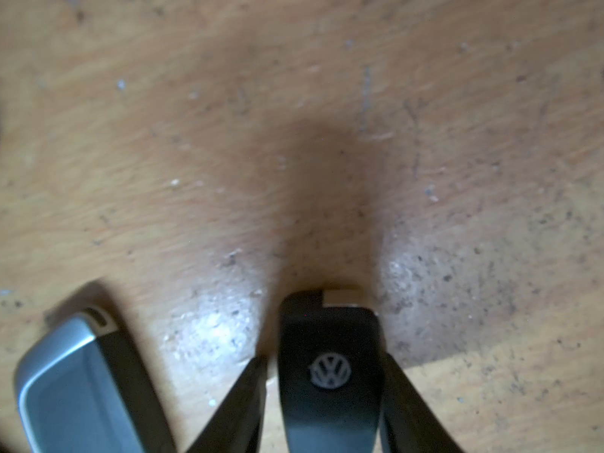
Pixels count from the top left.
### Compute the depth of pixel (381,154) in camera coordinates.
73 mm or so.

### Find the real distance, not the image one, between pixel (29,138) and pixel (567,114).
My estimate is 152 mm.

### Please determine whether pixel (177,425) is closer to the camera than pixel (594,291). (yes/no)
no

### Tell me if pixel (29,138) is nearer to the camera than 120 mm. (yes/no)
yes

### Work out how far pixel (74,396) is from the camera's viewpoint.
The depth is 85 mm.

